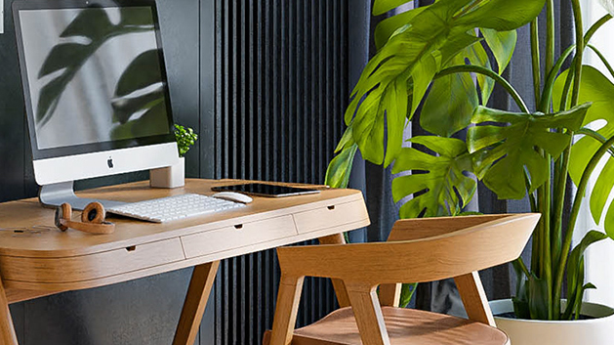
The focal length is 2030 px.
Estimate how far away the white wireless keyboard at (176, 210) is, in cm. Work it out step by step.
Edges: (107, 212), (244, 204)
Physical size ~ 32.4 cm
Apparent size = sqrt((244 - 107)**2 + (212 - 204)**2) = 137 px
Depth = focal length * physical size / apparent size = 2030 * 32.4 / 137 = 480.1 cm
